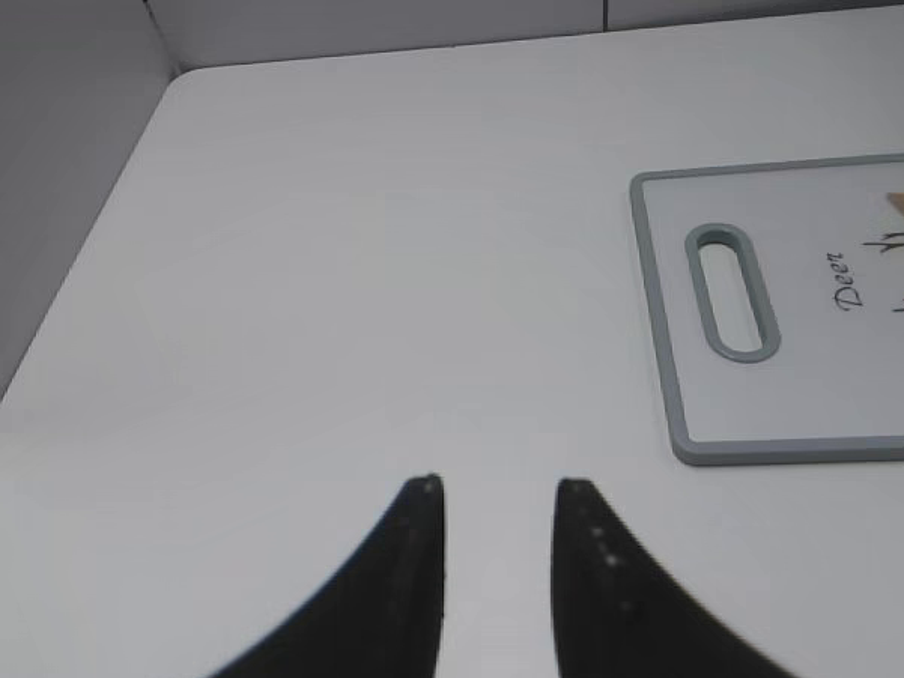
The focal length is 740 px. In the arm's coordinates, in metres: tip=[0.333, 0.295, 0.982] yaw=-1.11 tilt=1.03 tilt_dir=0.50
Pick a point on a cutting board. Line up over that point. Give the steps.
Cutting board: at (844, 375)
Spot straight below the gripper: below the picture
Error right in the picture ≈ 0.173 m
Error up in the picture ≈ 0.183 m
Picture right, in the arm's axes = (cos(yaw), sin(yaw)) = (cos(-1.11), sin(-1.11)) = (0.445, -0.896)
Picture up, in the arm's axes = (-sin(yaw), cos(yaw)) = (0.896, 0.445)
Move = error right · picture right + error up · picture up = 0.173 · (0.445, -0.896) + 0.183 · (0.896, 0.445) = (0.241, -0.074) m
Target = tip + move = (0.333, 0.295) + (0.241, -0.074) = (0.574, 0.221) m
Length of the move = √(0.241² + (-0.074)²) = 0.252 m
Lined up before the move (within 0.02 m)? 0.252 ≥ 0.02, so no
